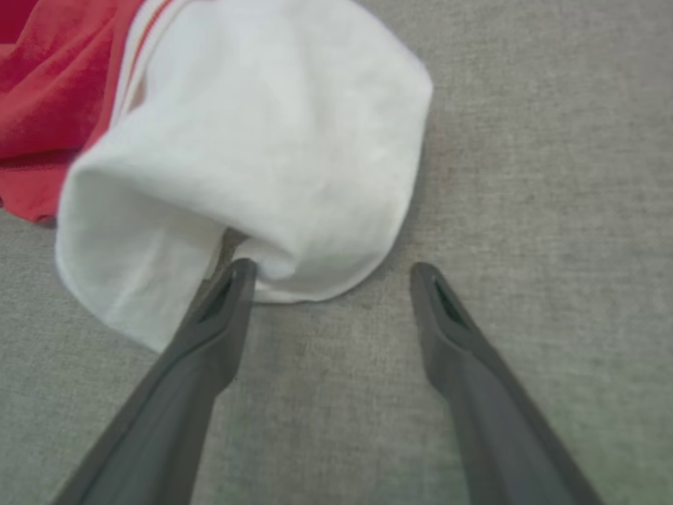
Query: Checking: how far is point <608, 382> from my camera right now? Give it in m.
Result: Roughly 0.078 m.
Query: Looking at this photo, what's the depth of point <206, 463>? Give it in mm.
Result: Roughly 95 mm.
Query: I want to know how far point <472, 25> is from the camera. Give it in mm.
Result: Roughly 138 mm.
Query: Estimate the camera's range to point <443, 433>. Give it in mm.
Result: Roughly 83 mm.
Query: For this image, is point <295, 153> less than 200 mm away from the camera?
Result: Yes.
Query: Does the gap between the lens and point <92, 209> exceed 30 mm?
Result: Yes.
